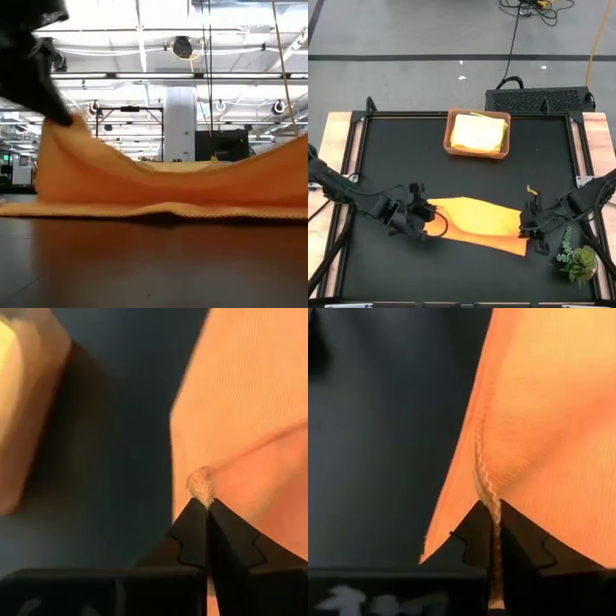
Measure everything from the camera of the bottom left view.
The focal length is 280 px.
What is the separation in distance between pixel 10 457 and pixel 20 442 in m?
0.02

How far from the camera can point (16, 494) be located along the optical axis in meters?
0.31

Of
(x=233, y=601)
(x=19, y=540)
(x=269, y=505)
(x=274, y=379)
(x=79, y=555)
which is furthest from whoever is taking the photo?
(x=19, y=540)

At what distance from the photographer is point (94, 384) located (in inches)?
12.43

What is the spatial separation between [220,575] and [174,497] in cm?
13.8

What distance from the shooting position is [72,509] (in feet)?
0.87

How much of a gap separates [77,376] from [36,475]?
0.12 meters

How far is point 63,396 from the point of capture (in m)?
0.34

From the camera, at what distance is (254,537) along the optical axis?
0.07 meters

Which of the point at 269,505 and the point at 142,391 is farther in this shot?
the point at 142,391

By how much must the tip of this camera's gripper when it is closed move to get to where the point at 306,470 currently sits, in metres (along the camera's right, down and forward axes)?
(0.081, -0.015, 0.067)

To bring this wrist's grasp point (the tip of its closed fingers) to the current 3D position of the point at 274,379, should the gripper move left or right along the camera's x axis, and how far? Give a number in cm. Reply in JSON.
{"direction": "right", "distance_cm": 7.2}

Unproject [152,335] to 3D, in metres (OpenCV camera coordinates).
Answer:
(-0.002, -0.136, 0.299)

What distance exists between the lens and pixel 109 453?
10.58 inches

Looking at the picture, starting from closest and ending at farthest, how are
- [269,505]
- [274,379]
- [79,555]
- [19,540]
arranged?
[269,505], [274,379], [79,555], [19,540]

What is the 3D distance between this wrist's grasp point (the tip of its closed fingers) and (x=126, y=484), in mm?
145

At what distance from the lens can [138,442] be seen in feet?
0.84

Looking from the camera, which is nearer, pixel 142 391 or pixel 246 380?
pixel 246 380

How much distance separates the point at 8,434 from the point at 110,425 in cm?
10.9

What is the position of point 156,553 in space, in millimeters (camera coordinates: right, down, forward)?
(1, 21, 65)

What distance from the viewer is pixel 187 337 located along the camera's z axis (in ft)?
0.90

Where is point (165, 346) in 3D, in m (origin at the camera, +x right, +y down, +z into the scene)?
(0.012, -0.118, 0.283)

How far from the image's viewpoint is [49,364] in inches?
13.26

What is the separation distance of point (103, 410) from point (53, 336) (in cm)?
12.3

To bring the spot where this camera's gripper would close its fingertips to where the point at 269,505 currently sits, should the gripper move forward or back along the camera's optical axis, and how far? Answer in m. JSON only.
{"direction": "forward", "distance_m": 0.067}

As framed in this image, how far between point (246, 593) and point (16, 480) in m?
0.30

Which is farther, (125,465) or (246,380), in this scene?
(125,465)
